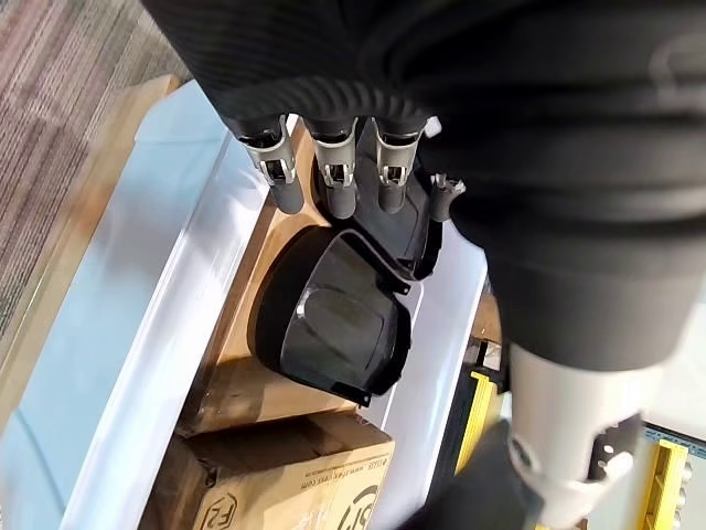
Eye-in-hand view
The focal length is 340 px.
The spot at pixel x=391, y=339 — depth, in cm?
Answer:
51 cm
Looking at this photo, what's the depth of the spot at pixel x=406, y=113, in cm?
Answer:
9 cm
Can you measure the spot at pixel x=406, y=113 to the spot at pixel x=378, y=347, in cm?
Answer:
42 cm
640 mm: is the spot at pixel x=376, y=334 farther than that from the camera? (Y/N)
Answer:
N
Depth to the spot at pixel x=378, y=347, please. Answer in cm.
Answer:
48 cm
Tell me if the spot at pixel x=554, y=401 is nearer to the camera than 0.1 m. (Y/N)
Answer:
Y
